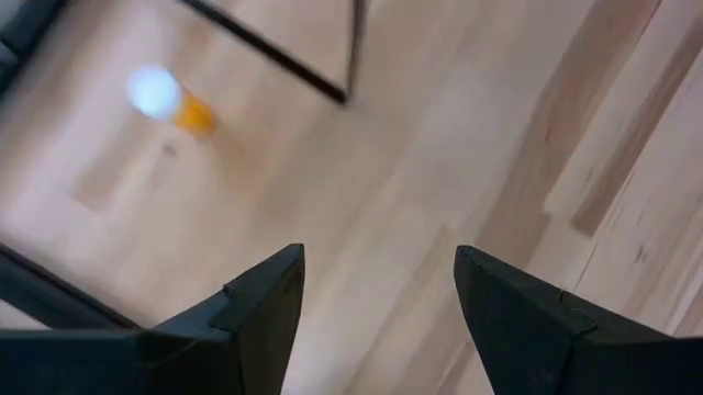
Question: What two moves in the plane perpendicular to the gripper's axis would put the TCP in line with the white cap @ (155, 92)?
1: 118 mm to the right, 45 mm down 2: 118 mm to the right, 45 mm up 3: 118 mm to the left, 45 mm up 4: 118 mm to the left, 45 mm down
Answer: 3: 118 mm to the left, 45 mm up

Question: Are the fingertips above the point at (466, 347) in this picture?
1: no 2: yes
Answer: 2: yes

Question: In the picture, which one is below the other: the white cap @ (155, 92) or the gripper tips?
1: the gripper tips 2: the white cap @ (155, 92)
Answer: 1: the gripper tips

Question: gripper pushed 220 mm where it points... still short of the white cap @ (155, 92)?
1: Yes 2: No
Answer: 2: No

